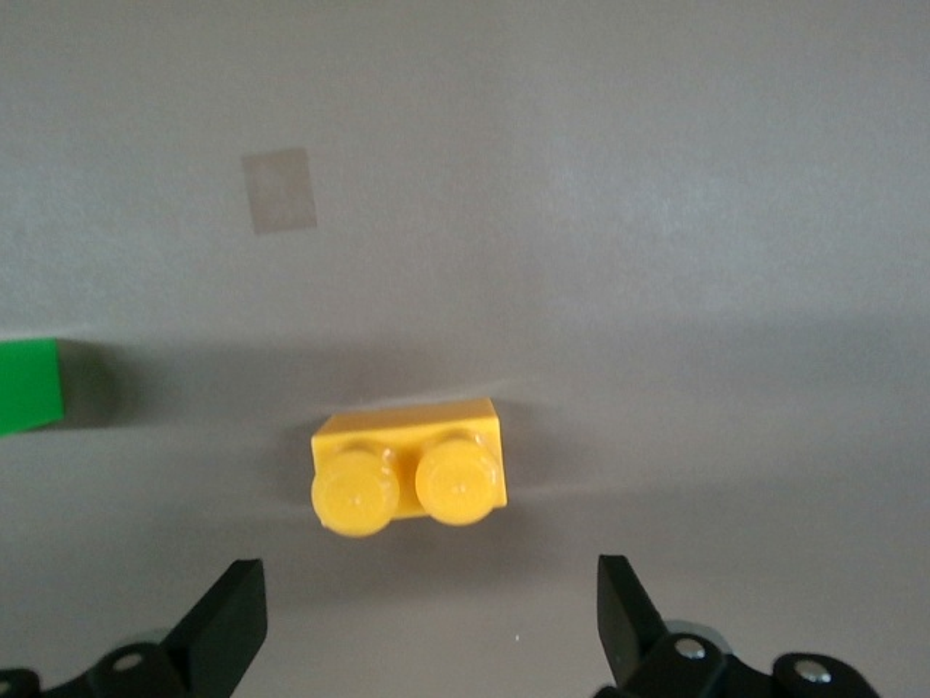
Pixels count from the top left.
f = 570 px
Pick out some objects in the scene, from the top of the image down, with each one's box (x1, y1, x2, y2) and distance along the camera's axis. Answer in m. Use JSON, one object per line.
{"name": "green block", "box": [0, 339, 64, 436], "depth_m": 0.196}
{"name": "yellow toy brick", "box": [311, 398, 507, 537], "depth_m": 0.177}

